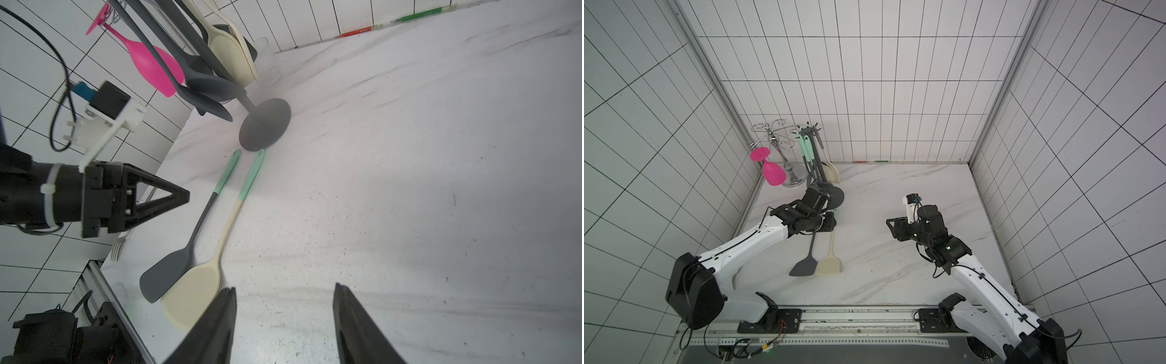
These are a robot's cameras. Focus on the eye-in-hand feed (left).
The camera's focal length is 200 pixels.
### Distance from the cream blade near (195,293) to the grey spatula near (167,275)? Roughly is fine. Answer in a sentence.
The distance is about 0.07 meters.

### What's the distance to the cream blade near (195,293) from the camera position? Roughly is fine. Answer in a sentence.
It's about 0.36 meters away.

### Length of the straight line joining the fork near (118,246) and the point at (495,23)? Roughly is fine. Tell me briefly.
Approximately 0.89 meters.

